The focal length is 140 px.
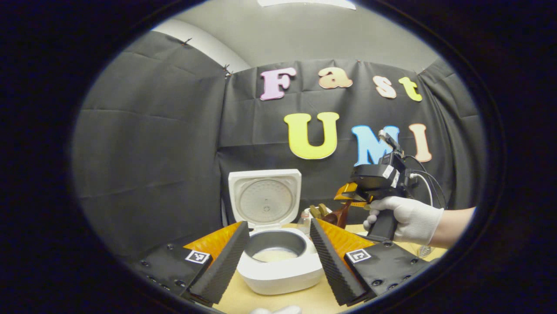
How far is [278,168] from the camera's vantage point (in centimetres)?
90.9

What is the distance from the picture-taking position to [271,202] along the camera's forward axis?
1.609 feet

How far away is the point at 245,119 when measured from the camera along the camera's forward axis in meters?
0.98

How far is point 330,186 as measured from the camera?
81.8cm

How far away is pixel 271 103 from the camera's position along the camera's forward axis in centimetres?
94.8

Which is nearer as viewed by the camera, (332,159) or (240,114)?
(332,159)

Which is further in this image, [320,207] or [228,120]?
[228,120]

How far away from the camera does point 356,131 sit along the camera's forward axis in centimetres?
76.8

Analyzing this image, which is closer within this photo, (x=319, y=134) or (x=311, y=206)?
(x=311, y=206)

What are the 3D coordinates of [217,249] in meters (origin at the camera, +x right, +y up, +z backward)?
(-0.048, -0.081, -0.079)

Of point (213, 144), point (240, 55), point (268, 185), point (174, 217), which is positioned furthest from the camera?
point (240, 55)

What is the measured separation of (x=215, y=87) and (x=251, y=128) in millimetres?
544

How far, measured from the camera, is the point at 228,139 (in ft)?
3.28

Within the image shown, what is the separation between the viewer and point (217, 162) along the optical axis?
0.97 metres

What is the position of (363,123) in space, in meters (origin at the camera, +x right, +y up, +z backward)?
(0.556, 0.257, -0.767)

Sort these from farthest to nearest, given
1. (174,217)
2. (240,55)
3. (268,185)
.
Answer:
(240,55) > (174,217) > (268,185)

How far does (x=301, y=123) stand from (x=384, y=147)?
0.59 metres

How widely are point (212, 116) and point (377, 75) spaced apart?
1.38m

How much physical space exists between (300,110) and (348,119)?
33.2 centimetres

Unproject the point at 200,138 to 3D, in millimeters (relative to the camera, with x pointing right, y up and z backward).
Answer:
(-526, 150, -820)

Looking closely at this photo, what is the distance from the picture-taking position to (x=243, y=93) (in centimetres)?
101.0

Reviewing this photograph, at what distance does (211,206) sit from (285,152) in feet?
2.23

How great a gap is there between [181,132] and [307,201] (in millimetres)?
933
